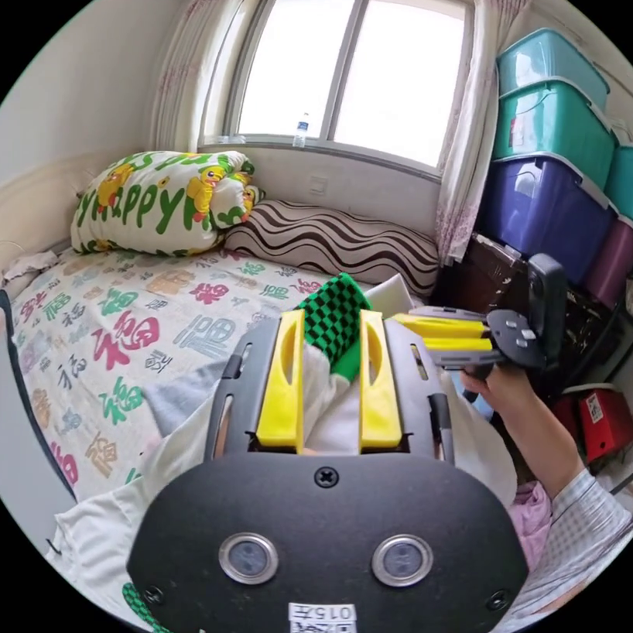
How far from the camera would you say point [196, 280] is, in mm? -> roughly 667 millimeters
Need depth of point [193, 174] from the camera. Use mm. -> roughly 618 millimeters
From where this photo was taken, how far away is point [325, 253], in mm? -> roughly 796 millimeters
